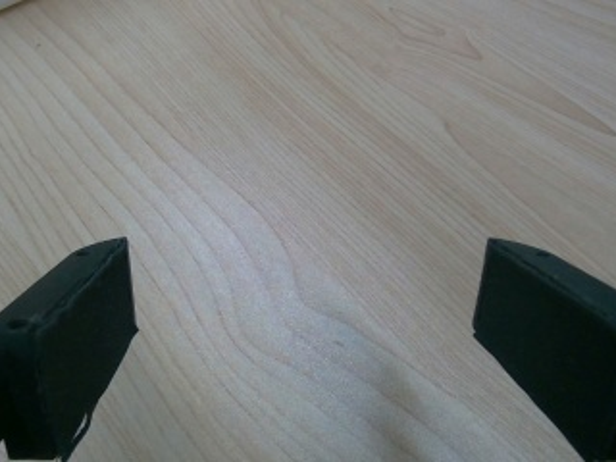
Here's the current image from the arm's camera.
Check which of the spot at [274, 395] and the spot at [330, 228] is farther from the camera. The spot at [330, 228]
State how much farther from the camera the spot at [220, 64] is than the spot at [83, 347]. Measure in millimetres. 150 millimetres
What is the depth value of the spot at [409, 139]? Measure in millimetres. 199 millimetres
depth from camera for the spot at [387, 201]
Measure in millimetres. 182 millimetres
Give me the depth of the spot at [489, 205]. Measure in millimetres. 182 millimetres
